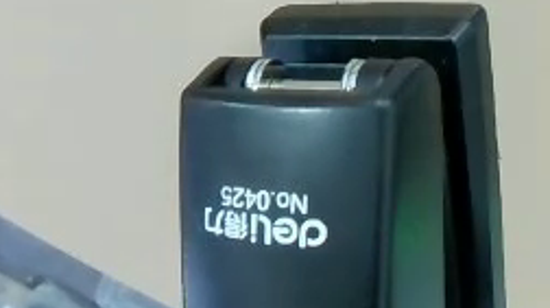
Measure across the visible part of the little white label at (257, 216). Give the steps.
True size ≈ 1.4 cm
Endpoints: (204, 211), (323, 223)
Size in pixels = √((323 - 204)² + (223 - 211)²) = 120 px
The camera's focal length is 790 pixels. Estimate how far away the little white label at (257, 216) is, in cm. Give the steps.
Distance = focal length · true size / size in pixels = 790 · 1.4 / 120 = 9.2 cm
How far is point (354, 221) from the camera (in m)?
0.087
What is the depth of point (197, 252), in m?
0.093
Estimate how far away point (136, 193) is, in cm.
41.9
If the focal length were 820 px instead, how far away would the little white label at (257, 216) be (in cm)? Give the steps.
Distance = focal length · true size / size in pixels = 820 · 1.4 / 120 = 9.6 cm
